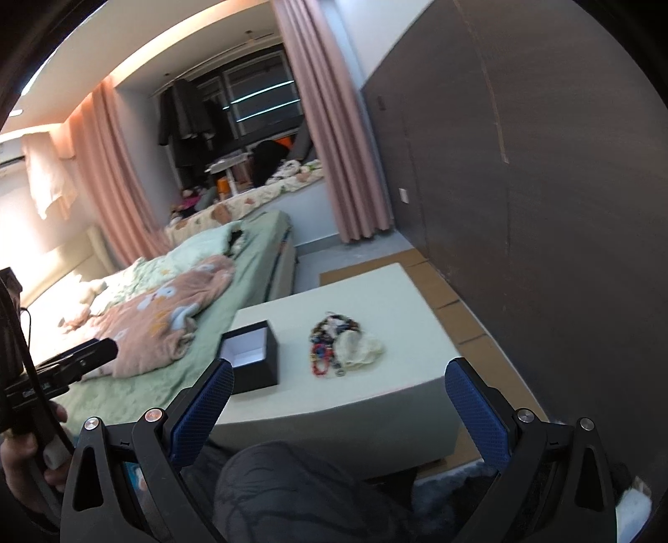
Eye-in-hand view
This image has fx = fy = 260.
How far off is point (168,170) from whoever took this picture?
About 216 cm.

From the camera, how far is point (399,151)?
About 129 cm.

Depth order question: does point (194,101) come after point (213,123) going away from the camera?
No.

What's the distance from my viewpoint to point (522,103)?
About 34 cm.

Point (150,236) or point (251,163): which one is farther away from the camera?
Point (251,163).

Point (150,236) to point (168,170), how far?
About 94 cm.

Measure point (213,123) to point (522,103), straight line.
About 302 cm.

